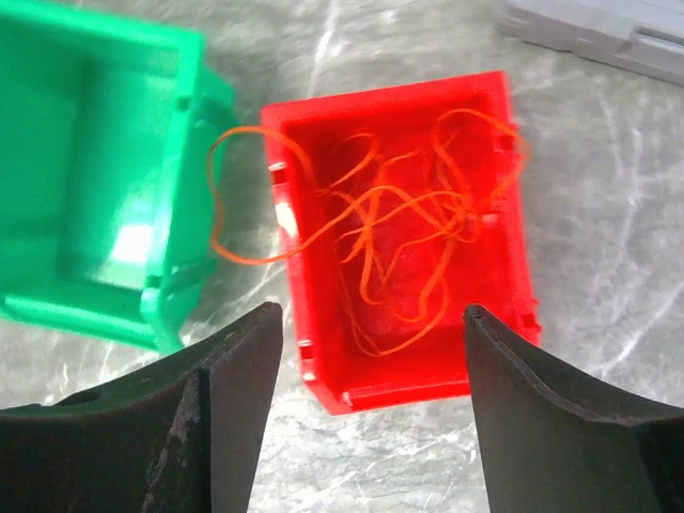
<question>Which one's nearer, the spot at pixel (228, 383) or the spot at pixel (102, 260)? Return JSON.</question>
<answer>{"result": "spot at pixel (228, 383)"}</answer>
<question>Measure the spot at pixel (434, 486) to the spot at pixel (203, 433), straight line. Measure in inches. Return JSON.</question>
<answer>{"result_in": 11.0}</answer>
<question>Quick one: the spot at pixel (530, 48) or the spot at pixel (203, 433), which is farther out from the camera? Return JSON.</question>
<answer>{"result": "spot at pixel (530, 48)"}</answer>
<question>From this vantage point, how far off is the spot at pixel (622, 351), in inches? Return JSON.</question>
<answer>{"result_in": 11.7}</answer>
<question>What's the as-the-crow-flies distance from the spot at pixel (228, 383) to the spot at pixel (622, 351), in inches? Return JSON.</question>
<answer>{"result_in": 11.5}</answer>
